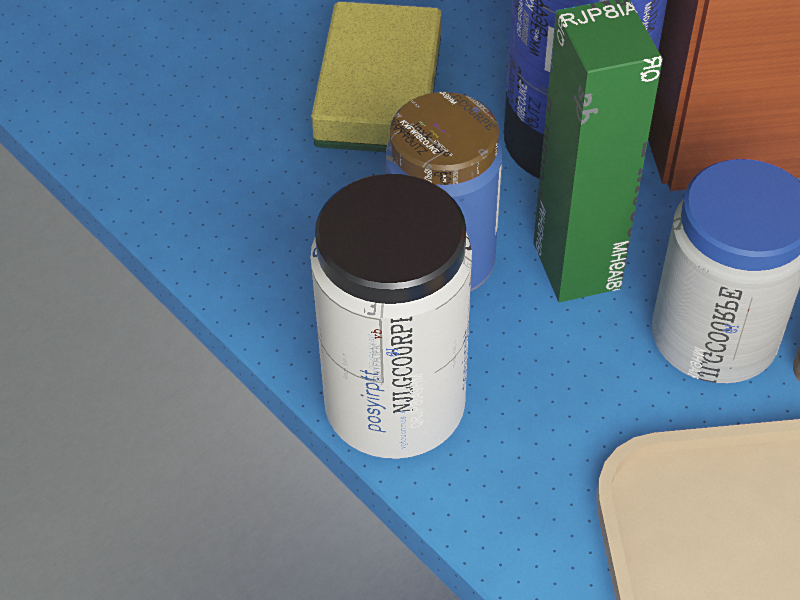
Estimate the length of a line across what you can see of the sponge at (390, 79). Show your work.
True size ≈ 7.4 cm
Opposite edges: (321, 70), (434, 85)
Size in the image = √((434 − 321)² + (85 − 70)²) = 114 px
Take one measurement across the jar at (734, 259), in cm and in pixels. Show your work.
True size ≈ 12.6 cm
Opposite edges: (709, 381), (756, 160)
Size in the image = √((756 − 709)² + (381 − 160)²) = 226 px
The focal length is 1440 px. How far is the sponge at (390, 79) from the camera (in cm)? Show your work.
Depth = focal length × true size ÷ size in the image = 1440 × 7.4 ÷ 114 = 93.5 cm
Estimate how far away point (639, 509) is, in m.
0.749
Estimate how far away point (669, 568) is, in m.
0.728
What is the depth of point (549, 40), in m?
0.806
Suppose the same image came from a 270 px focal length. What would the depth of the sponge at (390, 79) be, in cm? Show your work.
Depth = focal length × true size ÷ size in the image = 270 × 7.4 ÷ 114 = 17.5 cm
